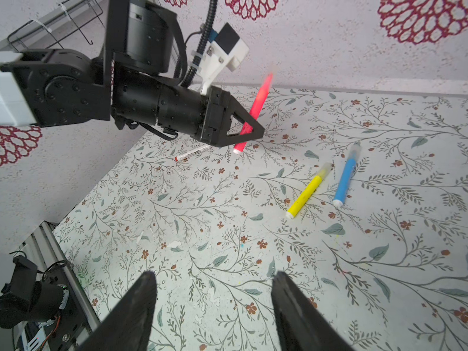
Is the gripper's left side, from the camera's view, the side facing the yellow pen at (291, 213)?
no
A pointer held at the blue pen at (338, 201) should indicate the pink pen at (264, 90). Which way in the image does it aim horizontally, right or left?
left
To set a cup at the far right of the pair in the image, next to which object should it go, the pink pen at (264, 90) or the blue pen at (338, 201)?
the blue pen
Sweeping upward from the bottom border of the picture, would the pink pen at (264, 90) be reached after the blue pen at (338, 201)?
yes
